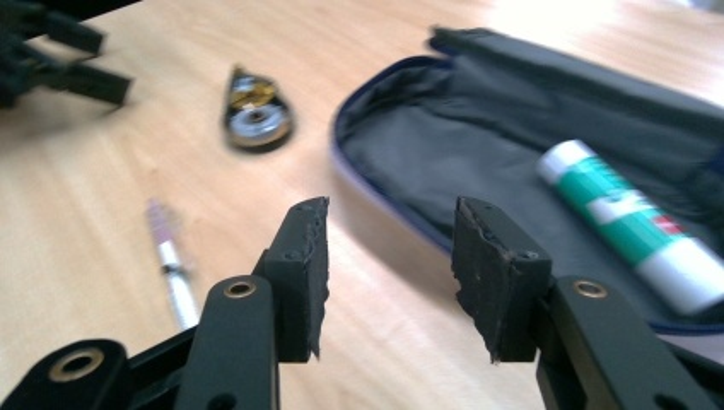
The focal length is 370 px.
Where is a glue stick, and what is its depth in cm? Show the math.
Location: (630, 226)
Endpoints: (613, 249), (655, 207)
Apparent size = √((655 − 613)² + (249 − 207)²) = 59 px
True size ≈ 2.7 cm
Depth = focal length × true size / apparent size = 370 × 2.7 / 59 = 16.9 cm
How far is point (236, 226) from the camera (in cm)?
21.4
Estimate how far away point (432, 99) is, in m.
0.261
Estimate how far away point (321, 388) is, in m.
0.159
